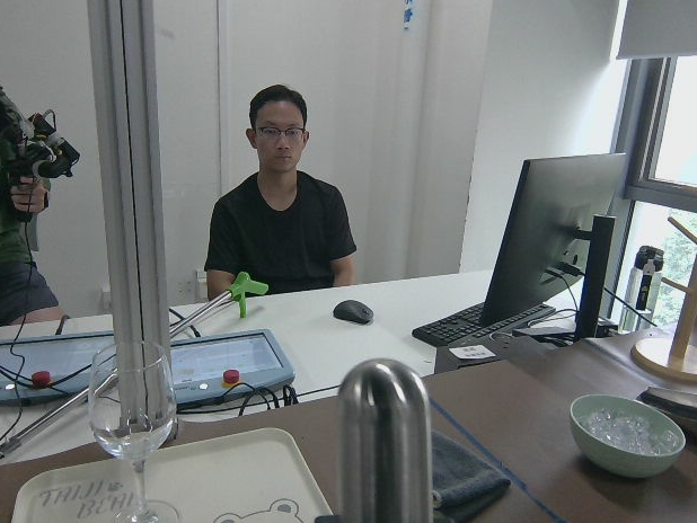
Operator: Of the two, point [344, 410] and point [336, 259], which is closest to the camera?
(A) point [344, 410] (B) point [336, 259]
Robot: A
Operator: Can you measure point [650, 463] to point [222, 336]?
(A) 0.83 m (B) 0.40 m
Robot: A
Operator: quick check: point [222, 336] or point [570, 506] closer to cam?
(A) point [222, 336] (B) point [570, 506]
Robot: B
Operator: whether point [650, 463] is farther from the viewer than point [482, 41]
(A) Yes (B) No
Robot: B
